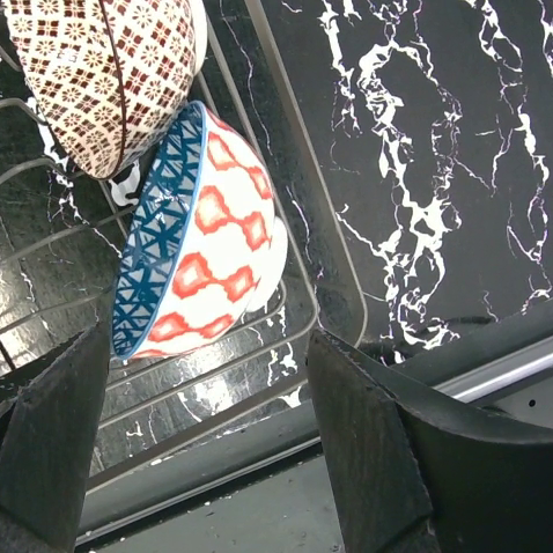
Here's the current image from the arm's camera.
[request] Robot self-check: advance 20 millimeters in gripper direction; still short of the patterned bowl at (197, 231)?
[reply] Yes.
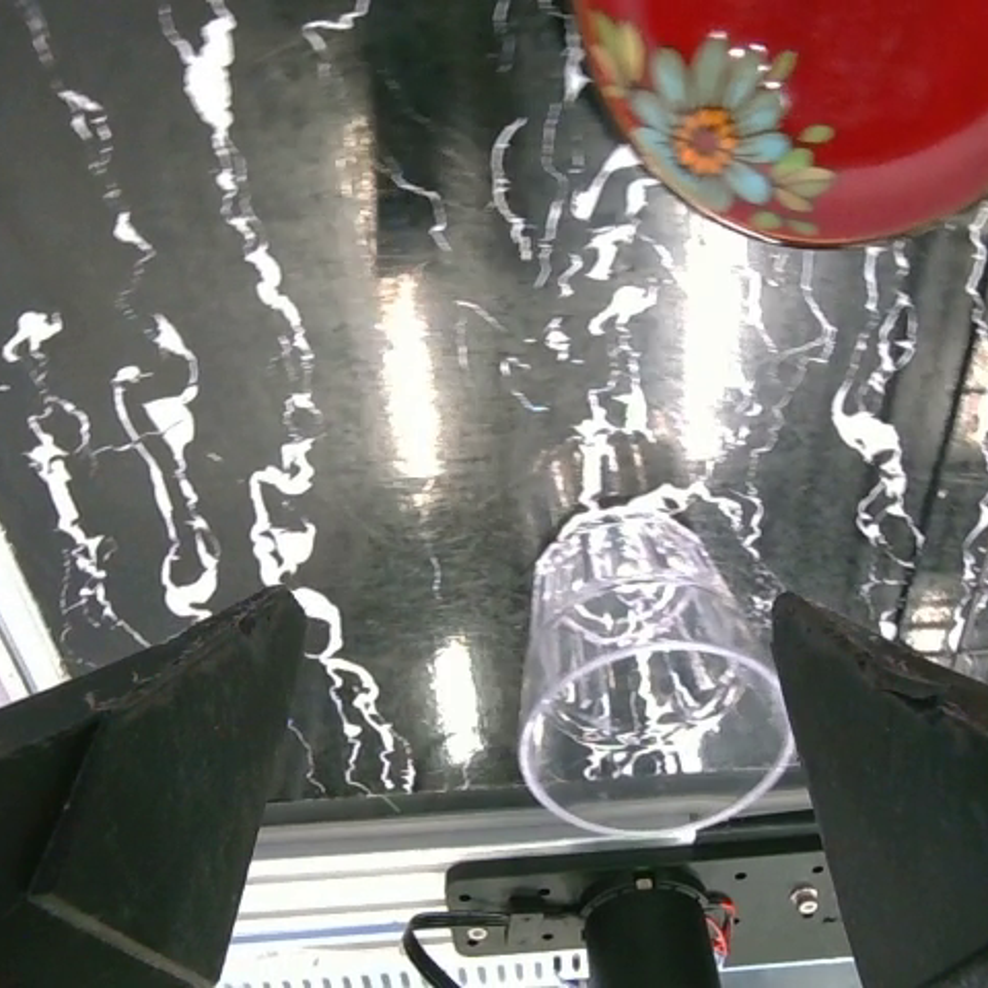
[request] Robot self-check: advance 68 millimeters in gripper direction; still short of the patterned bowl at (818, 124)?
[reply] Yes.
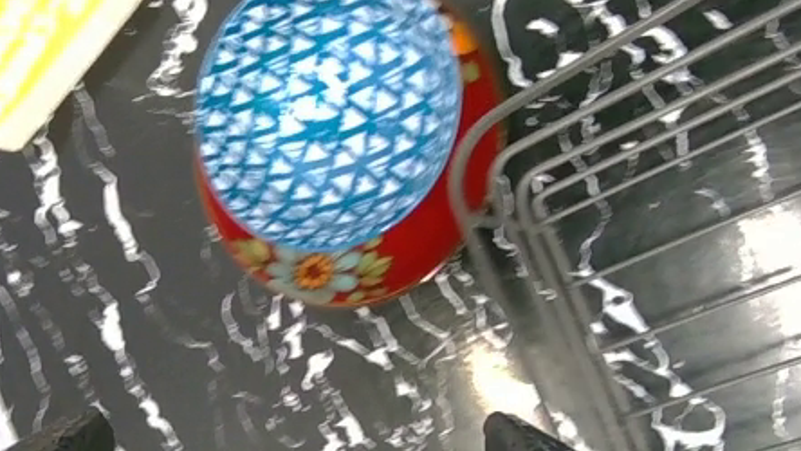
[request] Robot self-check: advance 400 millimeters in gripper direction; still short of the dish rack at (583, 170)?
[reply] No.
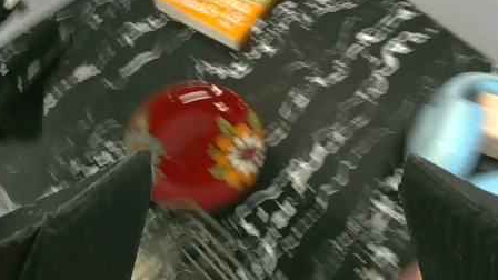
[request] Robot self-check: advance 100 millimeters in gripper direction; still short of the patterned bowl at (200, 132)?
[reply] Yes.
